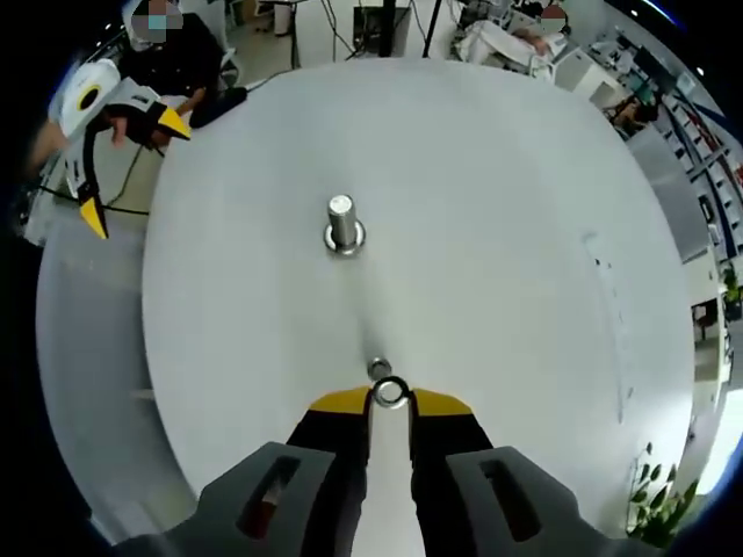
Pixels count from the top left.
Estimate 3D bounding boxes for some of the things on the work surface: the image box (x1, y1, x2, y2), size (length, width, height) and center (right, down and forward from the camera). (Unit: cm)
- silver metal bolt: [324, 195, 366, 256], [3.3, 2.5, 6.7], [-2.2, -3.8, 19.2] cm

